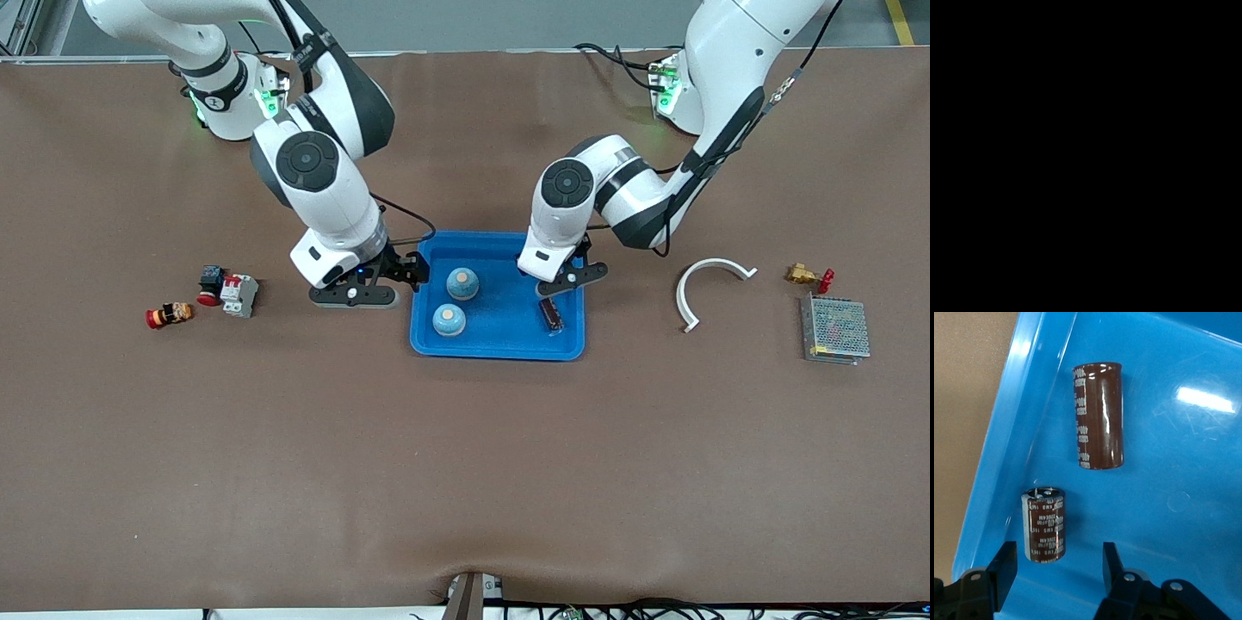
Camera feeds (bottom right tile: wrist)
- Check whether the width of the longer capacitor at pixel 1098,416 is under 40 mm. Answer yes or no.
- Yes
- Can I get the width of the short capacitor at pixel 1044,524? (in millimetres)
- 27 mm
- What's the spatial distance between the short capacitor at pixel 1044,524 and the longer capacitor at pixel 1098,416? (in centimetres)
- 7.7 cm
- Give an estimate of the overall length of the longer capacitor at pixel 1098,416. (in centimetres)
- 6.0 cm
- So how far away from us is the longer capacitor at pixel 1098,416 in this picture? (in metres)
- 0.143 m
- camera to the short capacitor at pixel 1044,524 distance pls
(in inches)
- 6.4 in
